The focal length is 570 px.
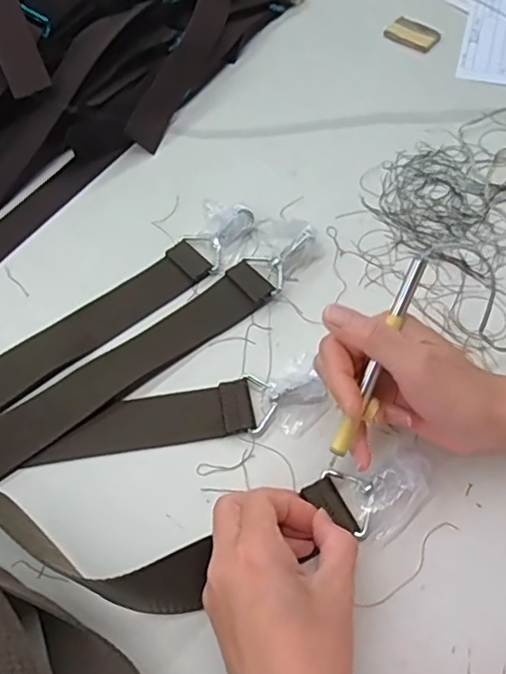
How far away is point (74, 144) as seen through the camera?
0.548 meters

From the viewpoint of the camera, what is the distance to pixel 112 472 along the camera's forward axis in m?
0.381

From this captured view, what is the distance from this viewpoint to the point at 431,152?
0.549 meters

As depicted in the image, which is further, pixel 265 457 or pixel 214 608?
pixel 265 457

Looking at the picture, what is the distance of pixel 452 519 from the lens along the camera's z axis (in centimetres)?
35.0

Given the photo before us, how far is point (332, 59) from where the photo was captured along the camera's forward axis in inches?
25.06

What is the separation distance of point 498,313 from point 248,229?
213 mm

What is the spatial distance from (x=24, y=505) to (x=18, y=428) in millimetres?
61

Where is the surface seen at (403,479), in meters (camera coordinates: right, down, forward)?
(0.095, 0.092, 0.349)

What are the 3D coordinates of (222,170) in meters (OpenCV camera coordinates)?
(-0.025, -0.147, 0.537)

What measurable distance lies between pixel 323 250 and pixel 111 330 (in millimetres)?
183

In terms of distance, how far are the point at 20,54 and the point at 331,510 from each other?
0.473 meters

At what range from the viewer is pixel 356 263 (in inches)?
18.71

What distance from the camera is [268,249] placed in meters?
0.490

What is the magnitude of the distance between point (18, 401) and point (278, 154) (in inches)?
12.34

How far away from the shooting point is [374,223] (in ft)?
1.644

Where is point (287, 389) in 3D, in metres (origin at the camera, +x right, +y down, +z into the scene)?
(0.025, 0.040, 0.397)

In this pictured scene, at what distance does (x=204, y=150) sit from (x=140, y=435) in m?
0.298

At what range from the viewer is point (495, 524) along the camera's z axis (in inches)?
13.70
